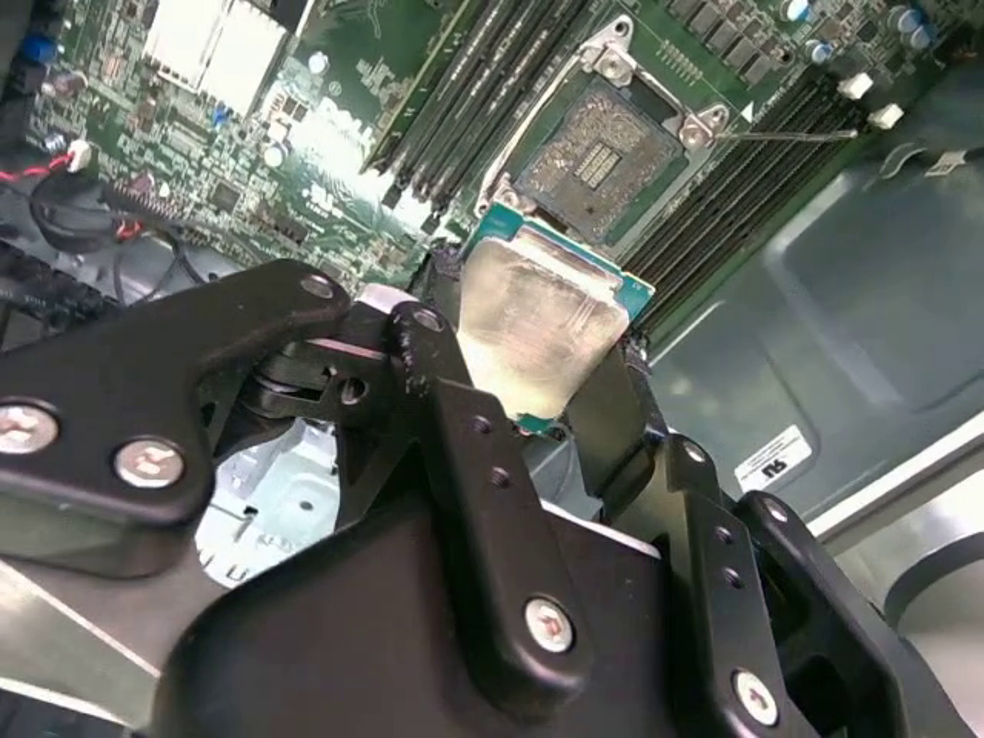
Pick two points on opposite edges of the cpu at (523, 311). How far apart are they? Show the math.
Actual size ≈ 4.2 cm
Endpoints: (461, 266), (597, 365)
Size in the image = √((597 − 461)² + (365 − 266)²) = 168 px
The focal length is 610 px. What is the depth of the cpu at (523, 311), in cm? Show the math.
Depth = focal length × actual size ÷ size in the image = 610 × 4.2 ÷ 168 = 15.2 cm
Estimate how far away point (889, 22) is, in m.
0.238
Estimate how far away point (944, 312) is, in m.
0.199
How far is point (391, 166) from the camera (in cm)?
27.3
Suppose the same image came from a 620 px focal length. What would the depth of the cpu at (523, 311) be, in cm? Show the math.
Depth = focal length × actual size ÷ size in the image = 620 × 4.2 ÷ 168 = 15.5 cm
